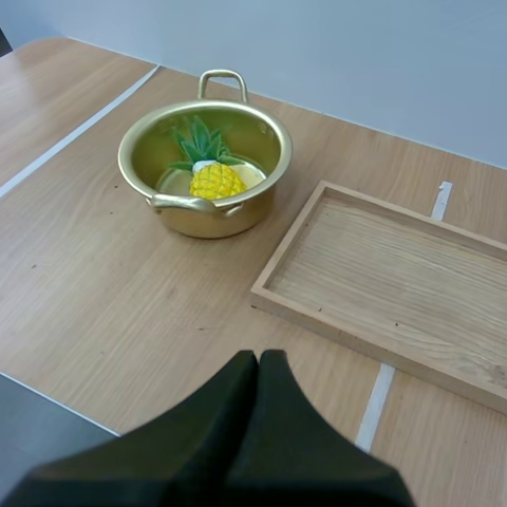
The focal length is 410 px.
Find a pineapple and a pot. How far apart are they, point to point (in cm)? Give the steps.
Pineapple: pixel (216, 180), depth ≈ 39.2 cm
Pot: pixel (256, 136), depth ≈ 45.4 cm
Gap across the image ≈ 6.7 cm
Depth gap = 45.4 - 39.2 = 6.2 cm
Straight-line distance = √(gap across the image² + depth gap²) = √(6.7² + 6.2²) = 9.1 cm
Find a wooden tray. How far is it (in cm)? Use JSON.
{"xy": [459, 308], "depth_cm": 37.4}
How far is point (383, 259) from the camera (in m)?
0.404
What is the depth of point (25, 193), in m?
0.443
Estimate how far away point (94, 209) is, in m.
0.435
